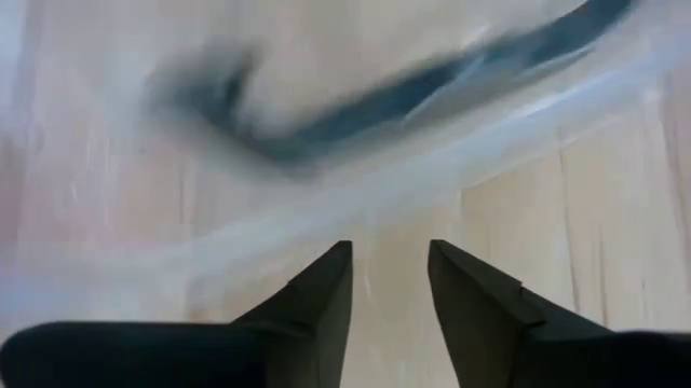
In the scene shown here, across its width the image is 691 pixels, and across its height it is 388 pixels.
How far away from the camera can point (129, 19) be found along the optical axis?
190mm

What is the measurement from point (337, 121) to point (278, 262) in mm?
74

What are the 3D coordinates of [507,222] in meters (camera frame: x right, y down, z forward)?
(0.072, 0.011, 0.157)

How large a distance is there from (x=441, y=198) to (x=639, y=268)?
0.089 m

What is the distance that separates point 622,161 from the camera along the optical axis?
0.157 meters

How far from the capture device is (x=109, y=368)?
37 millimetres

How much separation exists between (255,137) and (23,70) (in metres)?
0.140

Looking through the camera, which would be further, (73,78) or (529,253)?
(73,78)

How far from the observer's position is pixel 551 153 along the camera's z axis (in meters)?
0.160

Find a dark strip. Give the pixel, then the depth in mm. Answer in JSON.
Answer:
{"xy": [432, 81], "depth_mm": 170}

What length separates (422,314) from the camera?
155mm

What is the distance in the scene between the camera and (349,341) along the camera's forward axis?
0.156 meters

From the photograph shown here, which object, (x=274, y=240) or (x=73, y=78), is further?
(x=73, y=78)

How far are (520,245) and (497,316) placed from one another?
105 millimetres

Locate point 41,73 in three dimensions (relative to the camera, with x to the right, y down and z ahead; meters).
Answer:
(-0.168, -0.068, 0.189)

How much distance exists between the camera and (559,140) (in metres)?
0.160

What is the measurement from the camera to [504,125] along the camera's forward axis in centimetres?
16.4
